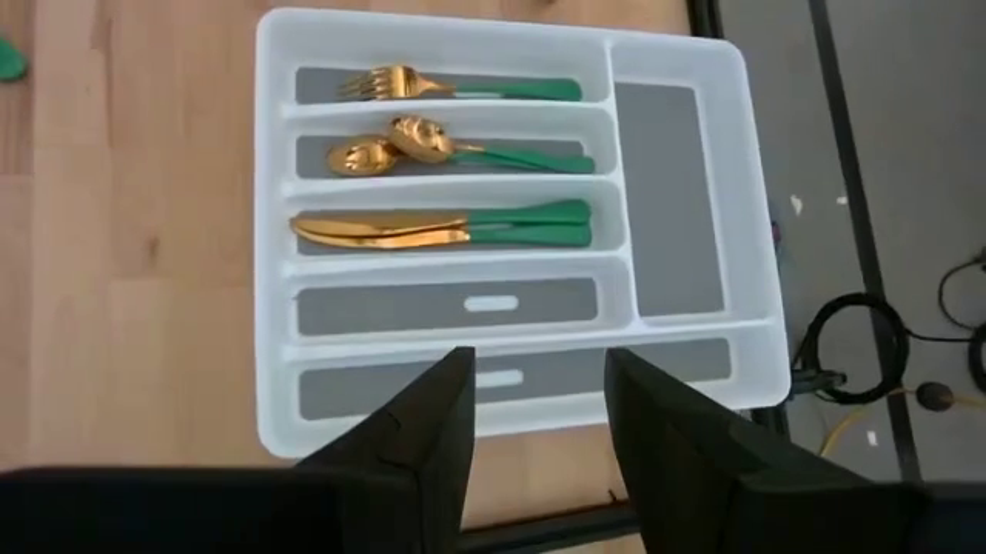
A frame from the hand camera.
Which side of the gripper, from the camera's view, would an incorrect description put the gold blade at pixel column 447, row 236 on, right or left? Right.
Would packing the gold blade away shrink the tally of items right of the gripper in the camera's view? No.
